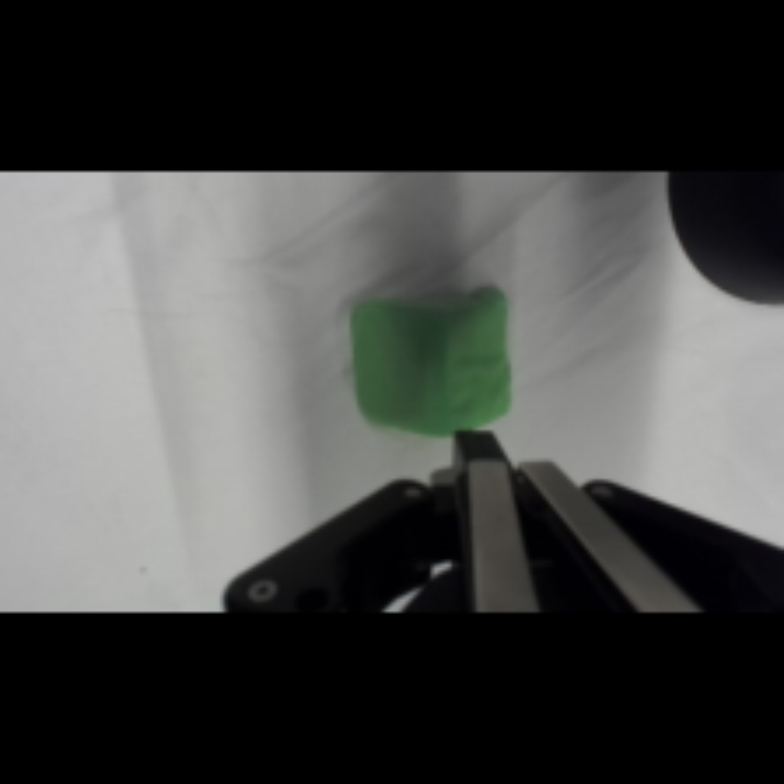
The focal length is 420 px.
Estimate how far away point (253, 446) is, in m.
0.29
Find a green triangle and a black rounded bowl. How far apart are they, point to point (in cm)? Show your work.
Green triangle: at (432, 358), depth ≈ 23.9 cm
Black rounded bowl: at (736, 229), depth ≈ 23.8 cm
Gap in the image plane ≈ 18.6 cm
Depth gap = 23.9 - 23.8 = 0.1 cm
Distance = sqrt(gap in the image plane^2 + depth gap^2) = sqrt(18.6^2 + 0.1^2) = 18.6 cm
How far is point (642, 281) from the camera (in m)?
0.27
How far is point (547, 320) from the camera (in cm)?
27.7
